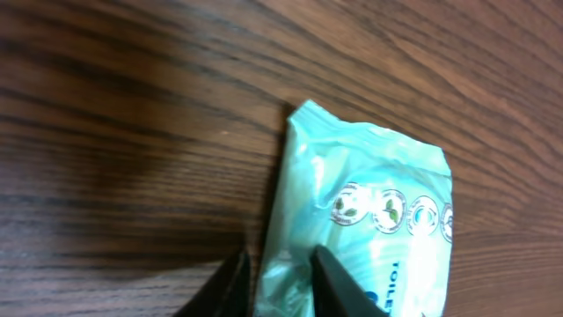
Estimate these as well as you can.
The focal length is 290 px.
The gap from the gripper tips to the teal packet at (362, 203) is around 3.4 cm.
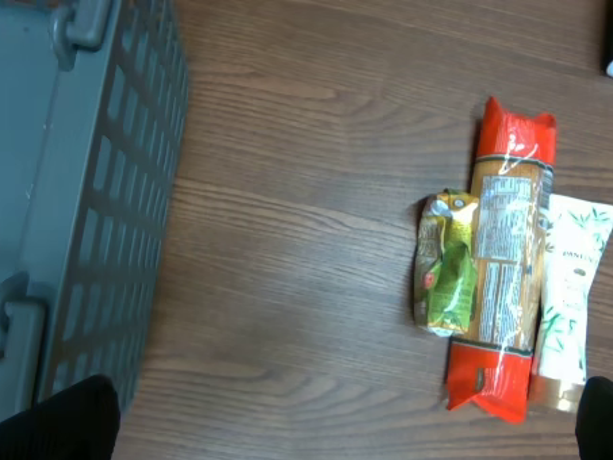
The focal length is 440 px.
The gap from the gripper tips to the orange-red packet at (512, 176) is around 37.6 cm.
